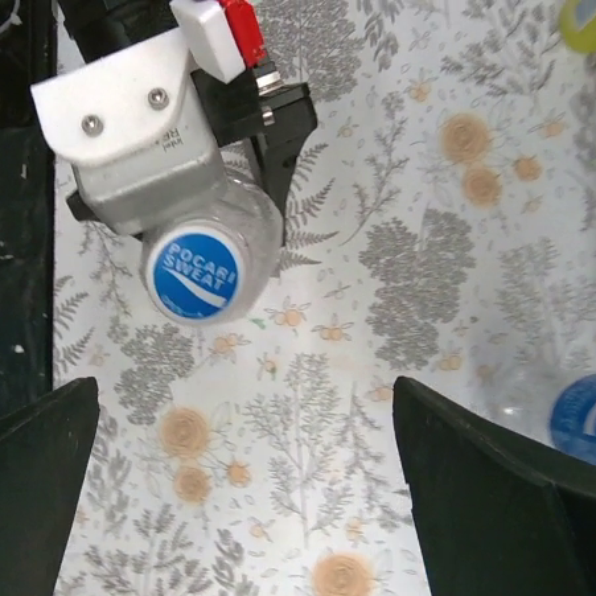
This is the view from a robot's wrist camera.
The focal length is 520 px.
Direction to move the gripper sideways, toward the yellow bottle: right.
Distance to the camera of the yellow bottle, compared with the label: farther.
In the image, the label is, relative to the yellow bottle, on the left.
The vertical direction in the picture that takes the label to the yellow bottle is up.
